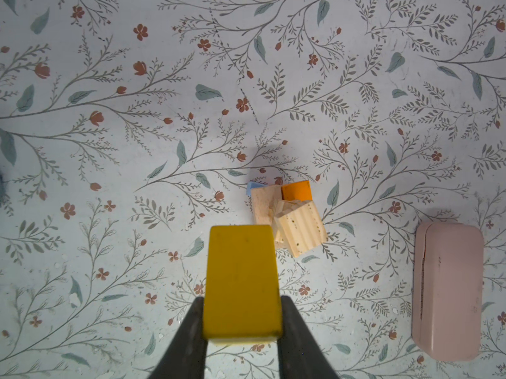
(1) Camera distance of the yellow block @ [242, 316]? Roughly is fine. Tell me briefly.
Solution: 0.08 metres.
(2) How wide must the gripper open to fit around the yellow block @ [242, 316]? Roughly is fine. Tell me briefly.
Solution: 0.03 metres
